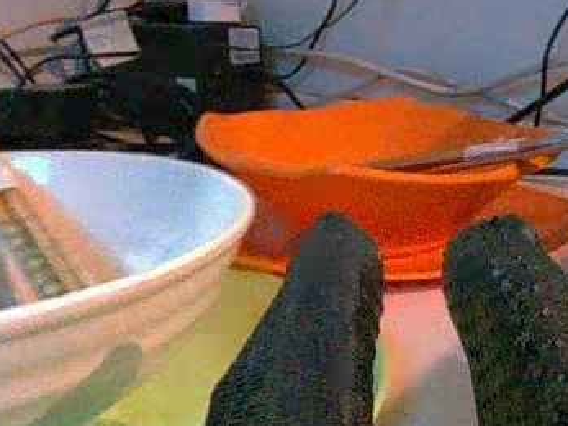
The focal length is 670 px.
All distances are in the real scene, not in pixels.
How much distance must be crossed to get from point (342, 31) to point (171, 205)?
0.436 meters

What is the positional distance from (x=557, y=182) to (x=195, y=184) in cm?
33.0

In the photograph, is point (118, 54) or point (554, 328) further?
point (118, 54)

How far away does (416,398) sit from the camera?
8.90 inches

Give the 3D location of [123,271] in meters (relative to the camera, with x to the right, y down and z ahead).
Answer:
(-0.059, 0.022, 0.257)

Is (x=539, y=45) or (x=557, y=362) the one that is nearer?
(x=557, y=362)

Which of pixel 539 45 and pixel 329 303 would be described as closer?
pixel 329 303

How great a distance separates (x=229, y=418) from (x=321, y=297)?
1.9 centimetres

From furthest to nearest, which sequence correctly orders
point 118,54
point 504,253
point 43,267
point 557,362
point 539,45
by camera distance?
point 118,54, point 539,45, point 43,267, point 504,253, point 557,362

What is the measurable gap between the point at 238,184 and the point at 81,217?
0.073 m

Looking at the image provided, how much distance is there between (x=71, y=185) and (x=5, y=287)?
5.7cm

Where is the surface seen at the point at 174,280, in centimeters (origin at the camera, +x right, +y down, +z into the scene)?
(-2.6, 1.6, 16.3)

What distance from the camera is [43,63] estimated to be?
76.6 centimetres

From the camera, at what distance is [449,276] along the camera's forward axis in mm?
99

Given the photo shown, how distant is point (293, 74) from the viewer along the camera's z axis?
2.264ft

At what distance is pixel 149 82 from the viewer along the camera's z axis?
65.8 cm

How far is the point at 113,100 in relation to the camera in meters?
0.676

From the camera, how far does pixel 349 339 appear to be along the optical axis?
0.072 metres

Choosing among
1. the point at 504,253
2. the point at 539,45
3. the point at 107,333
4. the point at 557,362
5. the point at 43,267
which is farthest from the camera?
the point at 539,45

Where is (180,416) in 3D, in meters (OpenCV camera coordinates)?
(-0.031, 0.062, 0.209)

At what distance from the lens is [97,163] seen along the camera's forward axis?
0.921 feet

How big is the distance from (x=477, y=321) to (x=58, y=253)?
182mm

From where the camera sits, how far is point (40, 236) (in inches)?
9.35
